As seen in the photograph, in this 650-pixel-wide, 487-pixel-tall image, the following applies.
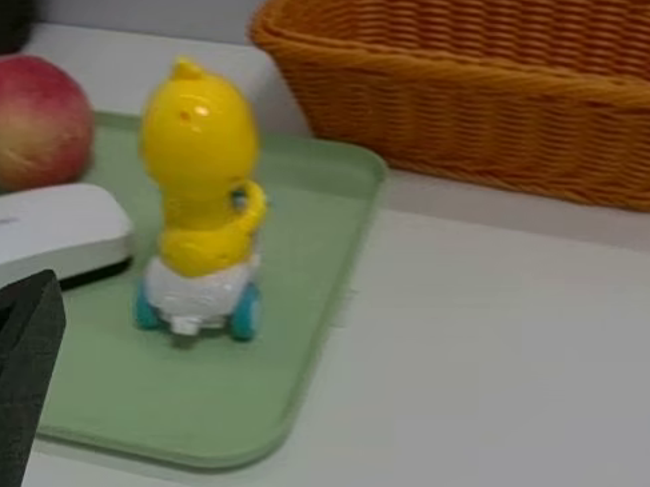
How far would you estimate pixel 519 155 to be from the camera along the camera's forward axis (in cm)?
50.7

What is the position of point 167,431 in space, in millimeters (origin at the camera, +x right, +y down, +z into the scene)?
(-67, 80, 359)

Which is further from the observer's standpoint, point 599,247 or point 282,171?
point 282,171

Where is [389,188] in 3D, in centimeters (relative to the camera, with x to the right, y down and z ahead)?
(3.8, -3.2, 52.9)

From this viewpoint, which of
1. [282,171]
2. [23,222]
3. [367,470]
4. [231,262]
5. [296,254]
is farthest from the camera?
[282,171]

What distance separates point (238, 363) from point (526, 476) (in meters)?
0.14

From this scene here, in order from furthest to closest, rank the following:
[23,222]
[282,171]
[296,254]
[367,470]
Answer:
1. [282,171]
2. [296,254]
3. [23,222]
4. [367,470]

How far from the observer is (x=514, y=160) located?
0.51 metres

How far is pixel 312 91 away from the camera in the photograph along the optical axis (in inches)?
20.40

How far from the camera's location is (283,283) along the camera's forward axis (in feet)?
1.46

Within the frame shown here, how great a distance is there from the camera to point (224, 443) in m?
0.35

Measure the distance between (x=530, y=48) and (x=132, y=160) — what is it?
11.20 inches

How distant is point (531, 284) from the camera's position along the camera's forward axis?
1.482 ft

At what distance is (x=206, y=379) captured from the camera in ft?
1.26

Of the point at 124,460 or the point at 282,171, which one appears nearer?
the point at 124,460

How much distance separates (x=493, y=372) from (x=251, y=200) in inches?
5.44

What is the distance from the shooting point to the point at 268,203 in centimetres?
50.7

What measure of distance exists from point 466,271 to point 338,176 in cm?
11.4

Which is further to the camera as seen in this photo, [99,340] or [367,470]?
[99,340]

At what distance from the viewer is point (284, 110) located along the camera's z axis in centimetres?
60.9

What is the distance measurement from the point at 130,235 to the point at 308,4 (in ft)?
0.72

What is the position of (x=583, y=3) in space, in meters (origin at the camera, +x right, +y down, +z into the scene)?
(0.173, -0.159, 0.601)

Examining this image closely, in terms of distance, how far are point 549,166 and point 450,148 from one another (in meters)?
0.06
